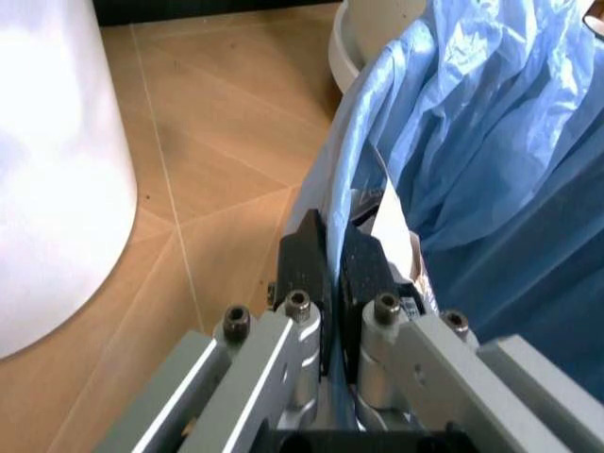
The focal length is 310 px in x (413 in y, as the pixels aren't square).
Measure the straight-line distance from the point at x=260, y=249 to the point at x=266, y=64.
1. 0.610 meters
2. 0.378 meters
2
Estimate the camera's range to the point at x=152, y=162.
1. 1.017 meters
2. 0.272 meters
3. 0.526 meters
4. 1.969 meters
3
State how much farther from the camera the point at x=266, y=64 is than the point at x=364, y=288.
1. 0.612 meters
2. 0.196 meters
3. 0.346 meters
1
